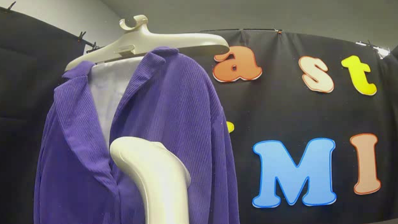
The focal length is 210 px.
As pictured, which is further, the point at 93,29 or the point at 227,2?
the point at 227,2

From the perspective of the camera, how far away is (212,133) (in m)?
0.29

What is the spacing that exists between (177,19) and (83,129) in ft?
9.31

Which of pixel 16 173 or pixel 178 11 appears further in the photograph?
pixel 178 11

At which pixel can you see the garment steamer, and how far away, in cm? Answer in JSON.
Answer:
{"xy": [162, 222], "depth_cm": 10.6}

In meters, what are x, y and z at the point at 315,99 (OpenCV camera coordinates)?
(0.511, -0.089, 0.819)

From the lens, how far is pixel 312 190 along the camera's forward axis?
0.67 m

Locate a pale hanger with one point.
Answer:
[140, 45]

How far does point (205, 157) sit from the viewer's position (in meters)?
0.27

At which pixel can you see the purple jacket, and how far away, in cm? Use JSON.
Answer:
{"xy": [83, 184], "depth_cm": 25.7}

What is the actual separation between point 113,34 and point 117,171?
262.5 centimetres

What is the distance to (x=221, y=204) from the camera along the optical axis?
0.25m

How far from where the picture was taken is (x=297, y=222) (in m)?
0.62

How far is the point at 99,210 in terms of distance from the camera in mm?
237

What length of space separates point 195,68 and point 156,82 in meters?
0.07

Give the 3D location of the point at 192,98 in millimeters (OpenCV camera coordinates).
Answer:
(-9, -23, 300)

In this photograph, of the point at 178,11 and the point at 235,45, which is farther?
the point at 178,11

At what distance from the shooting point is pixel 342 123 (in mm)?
746

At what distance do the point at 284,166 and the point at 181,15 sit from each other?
8.540 ft

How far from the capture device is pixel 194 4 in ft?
7.75
